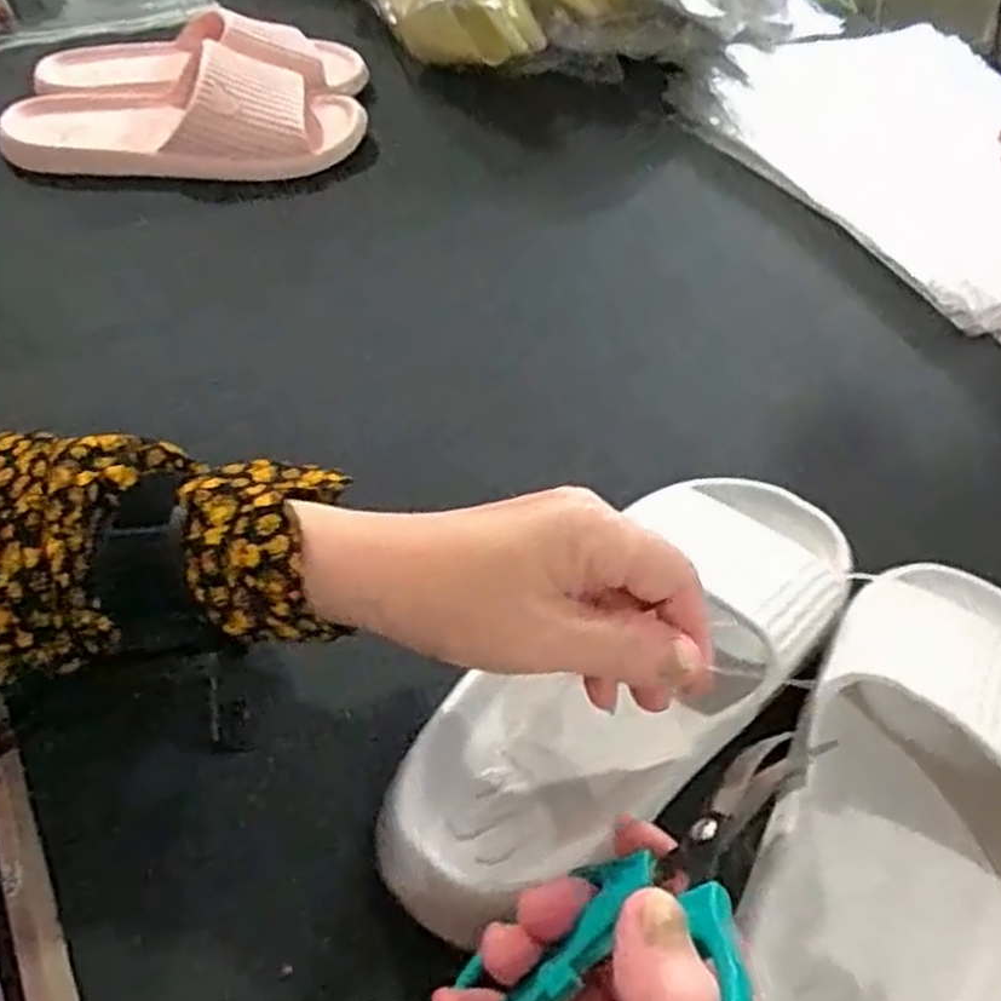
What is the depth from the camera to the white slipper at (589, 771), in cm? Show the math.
Opposite edges: (804, 500), (407, 913)
True size across the view: about 24.4 cm
Size in pixels = sqrt((804 - 407)^2 + (913 - 500)^2) = 573 px
Focal length: about 900 px
Distance from the camera = focal length * true size / size in pixels = 900 * 24.4 / 573 = 38.3 cm
